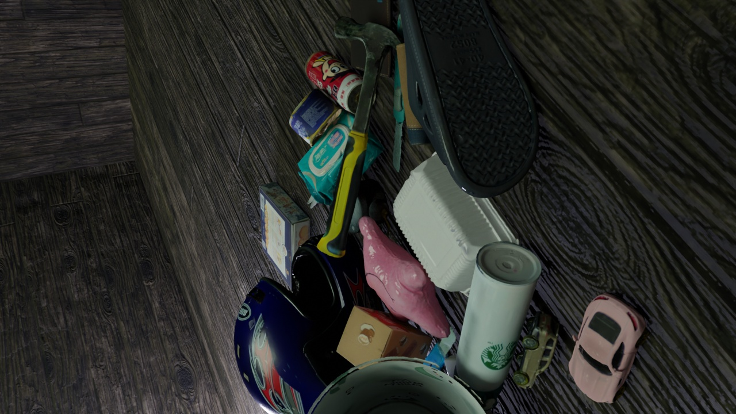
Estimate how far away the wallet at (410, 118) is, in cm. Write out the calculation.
Opposite edges: (396, 46), (422, 144)
Real span: about 12.0 cm
Apparent span = sqrt((422 - 396)^2 + (144 - 46)^2) = 101 px
Focal length: about 530 px
Depth = focal length * real span / apparent span = 530 * 12.0 / 101 = 63.0 cm
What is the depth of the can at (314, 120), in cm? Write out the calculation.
Opposite edges: (330, 98), (297, 134)
Real span: about 7.7 cm
Apparent span = sqrt((330 - 297)^2 + (134 - 98)^2) = 49 px
Depth = focal length * real span / apparent span = 530 * 7.7 / 49 = 83.3 cm
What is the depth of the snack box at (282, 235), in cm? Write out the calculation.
Opposite edges: (284, 190), (288, 286)
Real span: about 21.6 cm
Apparent span = sqrt((288 - 284)^2 + (286 - 190)^2) = 96 px
Depth = focal length * real span / apparent span = 530 * 21.6 / 96 = 119.2 cm
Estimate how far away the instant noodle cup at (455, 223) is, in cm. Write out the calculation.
Opposite edges: (431, 156), (518, 243)
Real span: about 15.3 cm
Apparent span = sqrt((518 - 431)^2 + (243 - 156)^2) = 123 px
Depth = focal length * real span / apparent span = 530 * 15.3 / 123 = 65.9 cm
